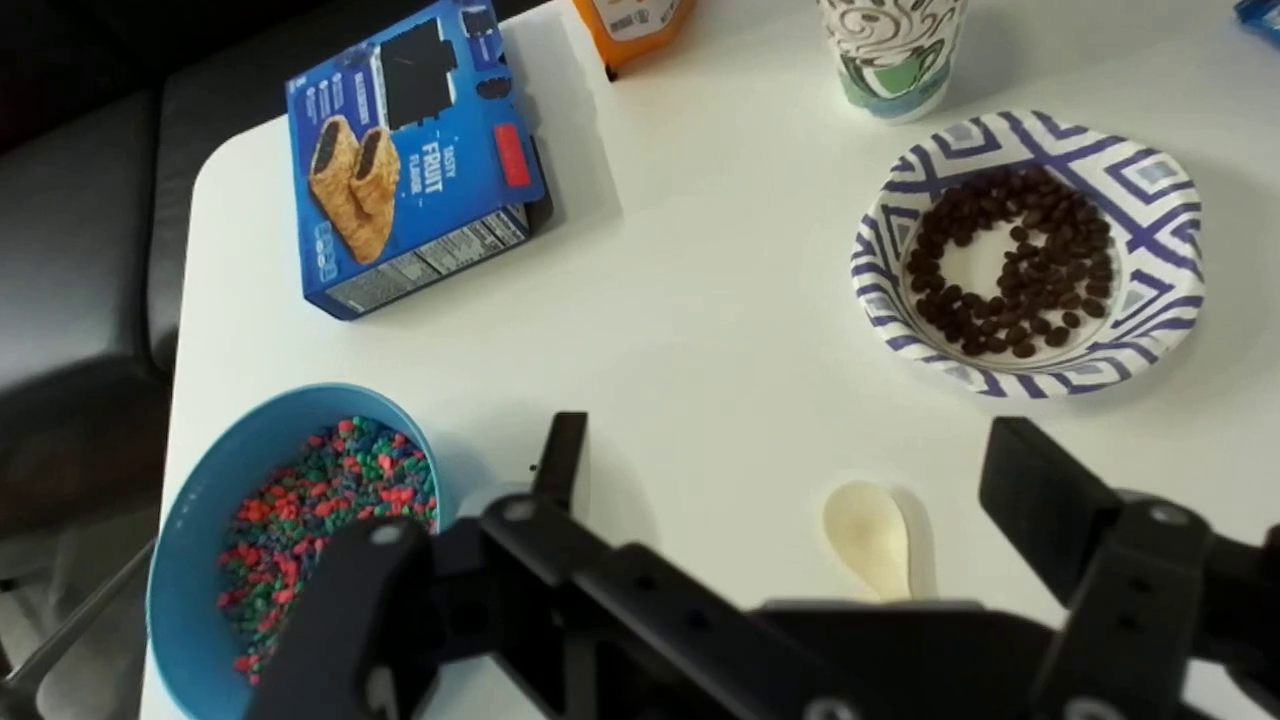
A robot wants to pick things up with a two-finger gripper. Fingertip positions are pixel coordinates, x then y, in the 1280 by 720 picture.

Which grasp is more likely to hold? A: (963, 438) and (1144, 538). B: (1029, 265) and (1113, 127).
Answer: B

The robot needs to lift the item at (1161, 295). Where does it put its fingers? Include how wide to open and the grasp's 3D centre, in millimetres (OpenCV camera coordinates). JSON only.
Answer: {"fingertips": [[843, 239], [938, 258]], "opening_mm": 49, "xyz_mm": [127, -60, 383]}

